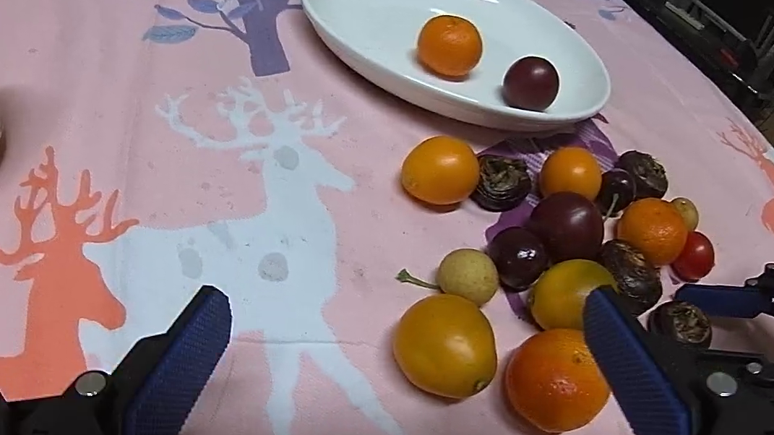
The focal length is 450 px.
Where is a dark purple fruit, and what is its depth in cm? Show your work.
Pixel: (530, 82)
Opposite edges: (504, 77), (558, 90)
Span in pixels = √((558 - 504)² + (90 - 77)²) = 56 px
True span ≈ 3.8 cm
Distance = focal length × true span / span in pixels = 450 × 3.8 / 56 = 30.5 cm
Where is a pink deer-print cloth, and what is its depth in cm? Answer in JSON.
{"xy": [194, 162], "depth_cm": 20.5}
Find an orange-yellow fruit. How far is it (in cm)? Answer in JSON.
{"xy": [446, 346], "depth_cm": 14.4}
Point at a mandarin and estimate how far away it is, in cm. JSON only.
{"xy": [449, 44], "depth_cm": 29.0}
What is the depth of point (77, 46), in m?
0.24
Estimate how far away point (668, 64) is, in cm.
47.9
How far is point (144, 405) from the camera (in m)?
0.06
